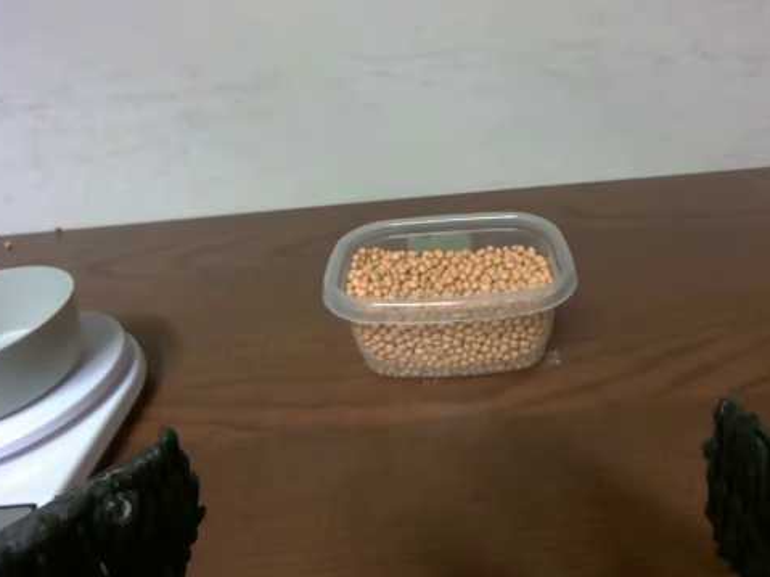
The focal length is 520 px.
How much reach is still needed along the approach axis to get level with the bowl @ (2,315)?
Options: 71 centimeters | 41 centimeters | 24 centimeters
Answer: 24 centimeters
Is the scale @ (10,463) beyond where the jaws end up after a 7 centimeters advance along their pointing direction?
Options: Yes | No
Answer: Yes
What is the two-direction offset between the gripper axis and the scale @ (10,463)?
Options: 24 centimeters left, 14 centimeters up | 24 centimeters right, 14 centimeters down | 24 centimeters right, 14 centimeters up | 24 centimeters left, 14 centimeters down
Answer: 24 centimeters left, 14 centimeters down
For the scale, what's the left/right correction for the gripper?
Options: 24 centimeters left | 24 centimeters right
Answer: 24 centimeters left
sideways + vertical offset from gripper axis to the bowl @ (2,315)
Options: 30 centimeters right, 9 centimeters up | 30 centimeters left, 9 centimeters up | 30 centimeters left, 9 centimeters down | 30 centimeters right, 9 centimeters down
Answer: 30 centimeters left, 9 centimeters down
